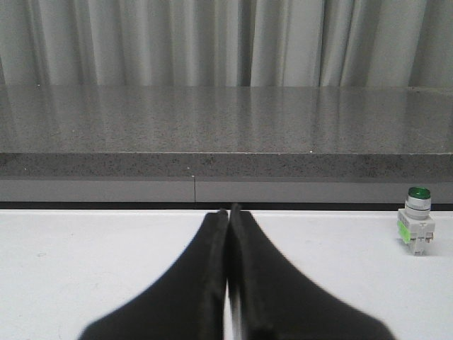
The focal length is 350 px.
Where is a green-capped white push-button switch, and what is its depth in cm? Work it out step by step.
Location: (417, 229)
Opposite edges: (416, 187), (416, 254)
Size in the image = 254 - 187 = 67 px
Physical size: about 8.5 cm
Depth = focal length * physical size / size in the image = 350 * 8.5 / 67 = 44.4 cm
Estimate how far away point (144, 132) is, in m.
0.614
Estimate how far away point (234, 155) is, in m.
0.513
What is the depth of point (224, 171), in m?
0.522
